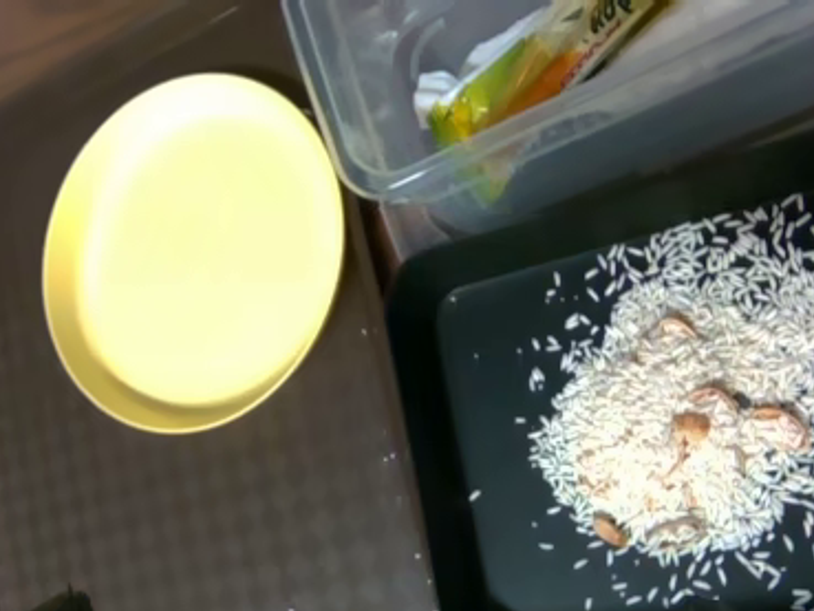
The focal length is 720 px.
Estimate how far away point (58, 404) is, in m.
0.41
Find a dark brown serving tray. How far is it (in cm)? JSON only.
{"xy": [234, 532], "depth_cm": 36.6}
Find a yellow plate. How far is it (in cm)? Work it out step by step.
Pixel: (195, 234)
Edges: (193, 76), (193, 431)
Size in the image = 431 - 76 = 355 px
Real size ~ 18.5 cm
Distance = focal length * real size / size in the image = 720 * 18.5 / 355 = 37.5 cm
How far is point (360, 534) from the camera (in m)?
0.34
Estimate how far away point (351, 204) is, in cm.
34.3
